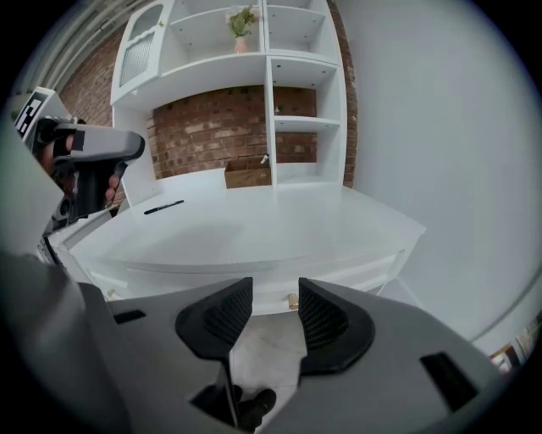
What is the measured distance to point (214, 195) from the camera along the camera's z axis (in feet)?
1.48

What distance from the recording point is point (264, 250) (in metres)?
0.18

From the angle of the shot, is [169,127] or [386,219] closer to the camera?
[386,219]

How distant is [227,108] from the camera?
0.57 meters

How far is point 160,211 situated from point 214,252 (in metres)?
0.33

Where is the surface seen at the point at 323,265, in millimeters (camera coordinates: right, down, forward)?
(76, 74, 173)

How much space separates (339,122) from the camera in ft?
1.28

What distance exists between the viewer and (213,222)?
10.52 inches

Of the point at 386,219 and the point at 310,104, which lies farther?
the point at 310,104

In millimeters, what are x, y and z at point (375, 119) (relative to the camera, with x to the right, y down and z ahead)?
(567, -529, 486)

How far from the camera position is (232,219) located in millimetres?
276

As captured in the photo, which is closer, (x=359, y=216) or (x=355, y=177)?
(x=359, y=216)

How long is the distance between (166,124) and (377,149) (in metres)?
1.24

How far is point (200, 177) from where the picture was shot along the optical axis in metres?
0.63

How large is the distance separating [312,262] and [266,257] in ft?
0.22

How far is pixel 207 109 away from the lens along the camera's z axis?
1.815 feet

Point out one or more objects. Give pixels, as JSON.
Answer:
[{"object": "drawer", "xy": [363, 269]}]

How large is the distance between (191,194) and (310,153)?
2.249 ft
